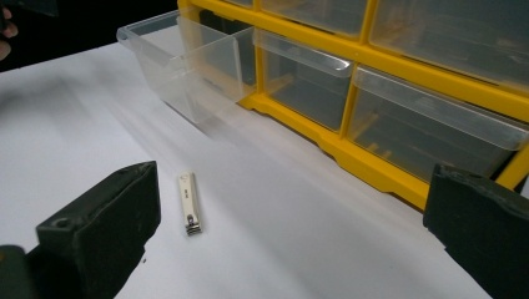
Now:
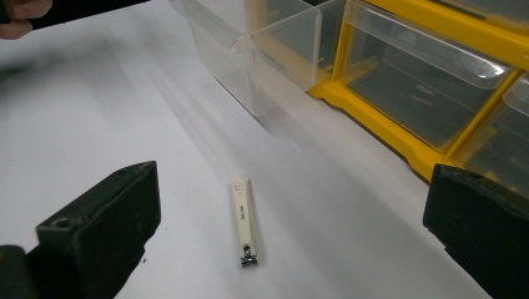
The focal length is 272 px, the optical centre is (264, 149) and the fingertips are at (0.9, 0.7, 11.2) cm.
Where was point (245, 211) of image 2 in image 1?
[188, 193]
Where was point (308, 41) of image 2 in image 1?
[231, 62]
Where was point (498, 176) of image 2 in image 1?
[379, 145]
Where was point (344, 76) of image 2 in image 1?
[266, 88]
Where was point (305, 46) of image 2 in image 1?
[229, 66]
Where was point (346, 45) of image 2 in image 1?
[261, 64]
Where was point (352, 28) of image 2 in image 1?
[262, 49]
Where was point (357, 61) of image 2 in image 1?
[275, 77]
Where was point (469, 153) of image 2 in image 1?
[357, 132]
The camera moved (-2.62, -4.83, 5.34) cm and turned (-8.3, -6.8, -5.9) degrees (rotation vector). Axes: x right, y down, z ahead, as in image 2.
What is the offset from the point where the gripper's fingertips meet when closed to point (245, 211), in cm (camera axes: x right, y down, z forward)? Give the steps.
In image 1: (188, 193)
Lens distortion: small
With the camera's turn undone = (188, 193) rotated by (8.3, 6.8, 5.9) degrees = (221, 147)
Disparity in y = 147 - 211 = -64 px
Pixels from centre = 147 - 149 = -2 px
Depth = (focal length * move down - pixels from centre * move ahead) / disparity = (272 * (-4.83) - (-2) * 5.34) / (-64) = (-1313.76 - (-10.68)) / (-64) = -1303.08 / (-64) = 20.4 cm
Right of the camera = (x - centre x) * depth / focal length = (245 - 264) * 20.4 / 272 = -1.4 cm
Down from the camera = (y - centre y) * depth / focal length = (211 - 149) * 20.4 / 272 = 4.6 cm
Offset = (right, down, depth) - fingertips = (-1.4, 4.6, 20.4) - (0.9, 0.7, 11.2) = (-2.3, 3.9, 9.2) cm
Between the fingers? no
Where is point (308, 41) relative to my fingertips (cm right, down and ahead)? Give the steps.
In image 1: (231, 62)
Lens distortion: small
With the camera's turn undone = (231, 62) rotated by (8.3, 6.8, 5.9) degrees = (274, 15)
Disparity in x = 274 - 308 = -34 px
Pixels from centre = 274 - 264 = 10 px
Depth = (focal length * move right - pixels from centre * move ahead) / disparity = (272 * (-2.62) - 10 * 5.34) / (-34) = (-712.64 - 53.4) / (-34) = -766.04 / (-34) = 22.5 cm
Right of the camera = (x - centre x) * depth / focal length = (308 - 264) * 22.5 / 272 = 3.6 cm
Down from the camera = (y - centre y) * depth / focal length = (41 - 149) * 22.5 / 272 = -8.9 cm
Offset = (right, down, depth) - fingertips = (3.6, -8.9, 22.5) - (0.9, 0.7, 11.2) = (2.7, -9.6, 11.3) cm
Between the fingers? no
